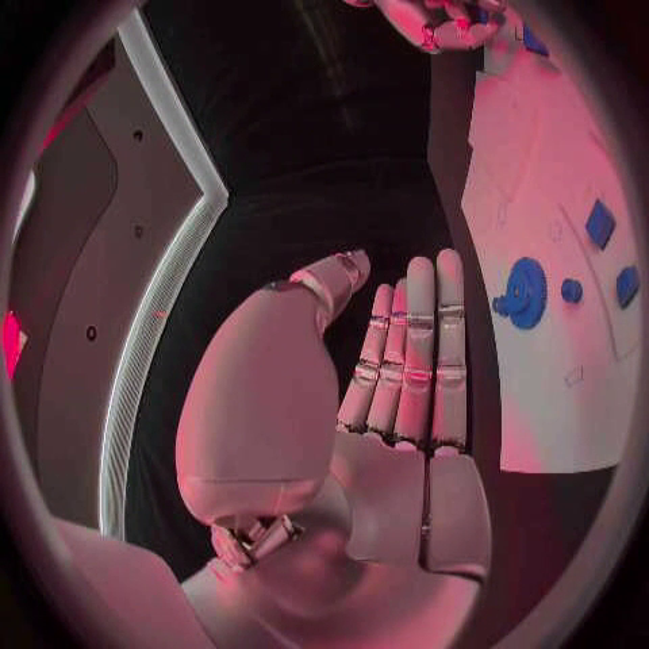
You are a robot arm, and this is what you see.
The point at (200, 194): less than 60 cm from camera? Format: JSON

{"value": false}

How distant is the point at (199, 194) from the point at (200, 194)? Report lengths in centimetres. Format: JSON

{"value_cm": 1.1}

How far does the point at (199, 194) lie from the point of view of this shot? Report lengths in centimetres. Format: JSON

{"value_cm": 114.2}

